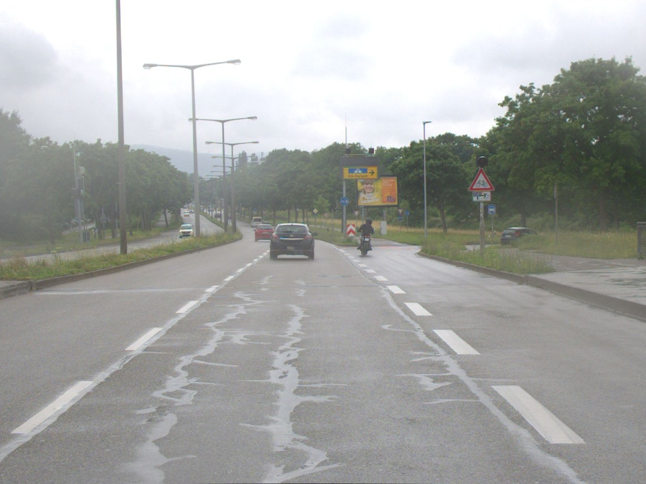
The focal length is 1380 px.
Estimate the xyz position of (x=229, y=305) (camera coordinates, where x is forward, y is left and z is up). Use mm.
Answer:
(22686, 1539, -1046)

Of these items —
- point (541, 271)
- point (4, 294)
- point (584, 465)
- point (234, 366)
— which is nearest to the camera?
point (584, 465)

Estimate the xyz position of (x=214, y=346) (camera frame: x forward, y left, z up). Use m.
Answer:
(15.62, 1.23, -1.18)

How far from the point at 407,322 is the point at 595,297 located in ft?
23.3

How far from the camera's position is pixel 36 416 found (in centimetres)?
1031

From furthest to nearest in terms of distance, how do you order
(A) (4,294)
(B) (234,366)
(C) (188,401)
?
(A) (4,294), (B) (234,366), (C) (188,401)

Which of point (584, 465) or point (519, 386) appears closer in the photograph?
point (584, 465)

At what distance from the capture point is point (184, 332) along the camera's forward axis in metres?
17.7

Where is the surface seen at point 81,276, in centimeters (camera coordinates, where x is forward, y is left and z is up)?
(3144, 550, -78)

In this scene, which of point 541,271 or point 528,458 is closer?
point 528,458

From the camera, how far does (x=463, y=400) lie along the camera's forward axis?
11.7m

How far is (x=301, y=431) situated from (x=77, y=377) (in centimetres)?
350

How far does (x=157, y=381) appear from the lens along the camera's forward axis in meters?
12.5

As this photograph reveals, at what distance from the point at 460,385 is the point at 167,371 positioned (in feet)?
9.35

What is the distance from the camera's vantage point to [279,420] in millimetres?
10324

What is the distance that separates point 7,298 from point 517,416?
591 inches

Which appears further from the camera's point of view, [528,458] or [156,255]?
[156,255]

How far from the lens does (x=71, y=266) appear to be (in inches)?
1237

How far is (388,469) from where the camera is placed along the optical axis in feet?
27.4

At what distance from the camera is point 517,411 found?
426 inches

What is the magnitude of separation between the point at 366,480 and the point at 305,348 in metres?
7.94

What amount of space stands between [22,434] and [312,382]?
366 cm

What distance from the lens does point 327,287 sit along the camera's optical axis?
28091 millimetres
